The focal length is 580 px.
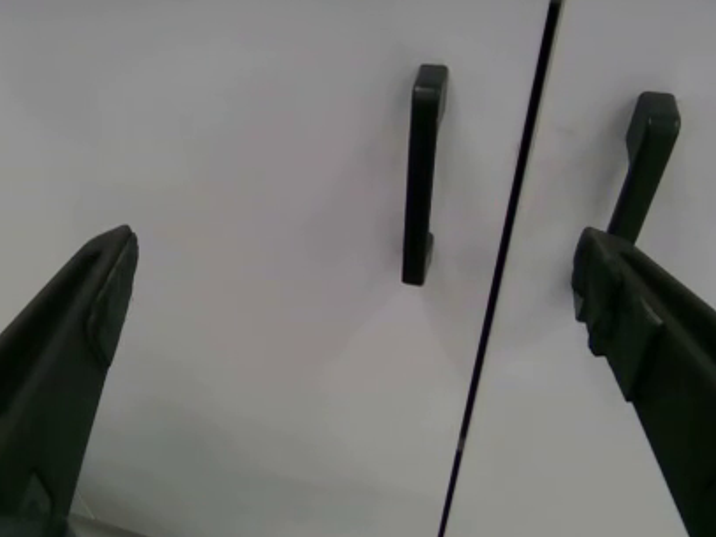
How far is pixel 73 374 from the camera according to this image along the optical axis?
88 millimetres

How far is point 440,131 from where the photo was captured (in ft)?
0.83

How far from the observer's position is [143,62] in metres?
0.26

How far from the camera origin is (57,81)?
28.3 cm

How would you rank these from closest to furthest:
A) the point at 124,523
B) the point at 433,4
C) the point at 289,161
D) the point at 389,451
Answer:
the point at 433,4 → the point at 289,161 → the point at 389,451 → the point at 124,523

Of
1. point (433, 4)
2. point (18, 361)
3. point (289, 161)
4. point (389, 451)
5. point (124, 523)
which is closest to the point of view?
point (18, 361)

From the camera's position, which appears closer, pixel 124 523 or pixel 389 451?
pixel 389 451

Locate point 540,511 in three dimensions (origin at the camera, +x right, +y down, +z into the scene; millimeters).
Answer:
(131, 175, 426)

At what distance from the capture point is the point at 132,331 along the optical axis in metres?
0.41

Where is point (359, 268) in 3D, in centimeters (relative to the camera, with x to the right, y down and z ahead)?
(0.0, 0.0, 31.7)

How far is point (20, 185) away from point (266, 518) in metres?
0.39

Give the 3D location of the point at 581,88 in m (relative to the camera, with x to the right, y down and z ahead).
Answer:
(0.086, -0.070, 0.228)

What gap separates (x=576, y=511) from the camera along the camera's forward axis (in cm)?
41.4

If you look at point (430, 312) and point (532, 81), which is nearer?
point (532, 81)

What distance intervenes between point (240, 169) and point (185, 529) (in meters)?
0.51

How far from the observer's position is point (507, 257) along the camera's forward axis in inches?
11.44

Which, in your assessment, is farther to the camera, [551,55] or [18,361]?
[551,55]

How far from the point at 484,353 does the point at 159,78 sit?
23.0 cm

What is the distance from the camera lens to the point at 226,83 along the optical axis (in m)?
0.26

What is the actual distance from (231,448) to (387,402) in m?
0.17

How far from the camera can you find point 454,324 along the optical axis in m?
0.33

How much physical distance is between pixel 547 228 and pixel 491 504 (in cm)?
25.6
